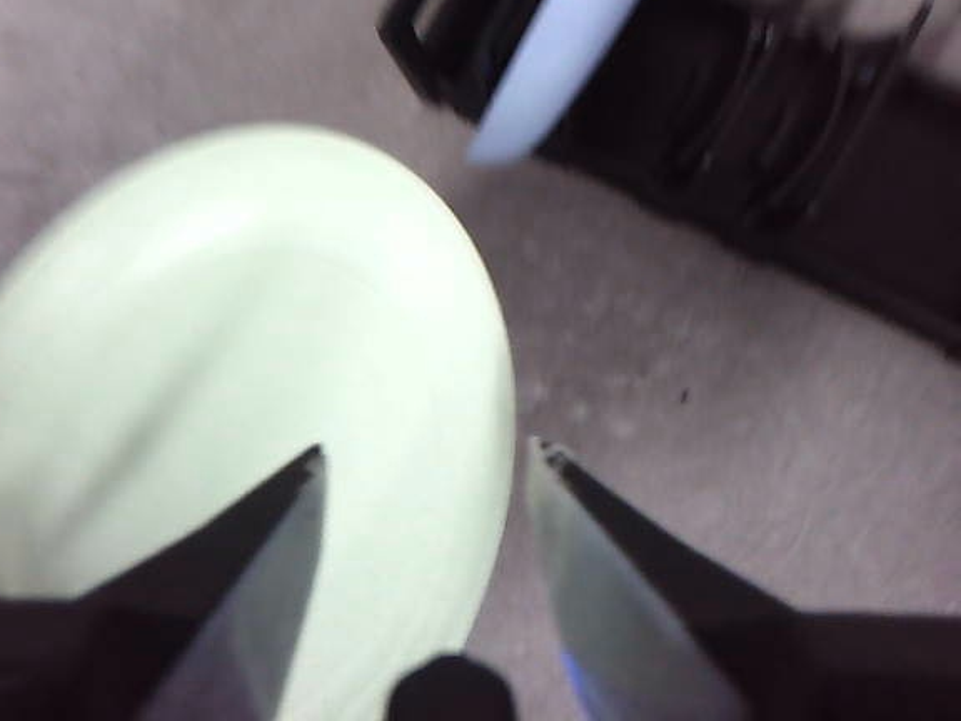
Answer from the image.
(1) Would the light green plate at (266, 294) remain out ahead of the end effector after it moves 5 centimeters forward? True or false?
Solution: True.
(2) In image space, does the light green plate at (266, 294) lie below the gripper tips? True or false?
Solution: False.
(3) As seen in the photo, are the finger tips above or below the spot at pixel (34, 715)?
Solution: The finger tips appear above the spot at pixel (34, 715) in the photo.
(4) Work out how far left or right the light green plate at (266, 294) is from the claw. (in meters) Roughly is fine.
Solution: 0.06 meters left, approximately.
